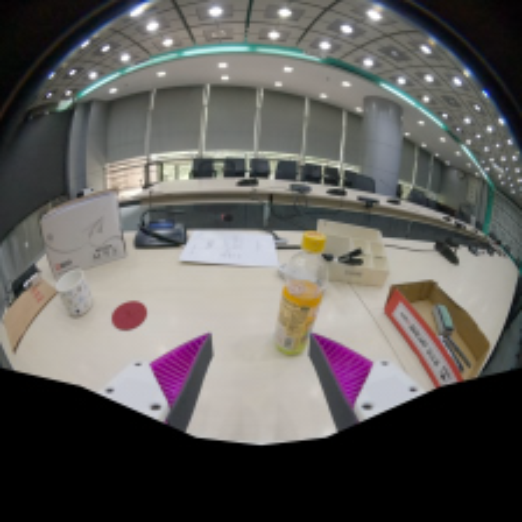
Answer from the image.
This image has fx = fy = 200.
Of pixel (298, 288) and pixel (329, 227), pixel (298, 288) is higher.
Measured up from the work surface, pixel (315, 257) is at 18 cm.
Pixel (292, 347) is 3 cm above the work surface.
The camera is 30 cm above the work surface.
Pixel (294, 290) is 14 cm above the work surface.
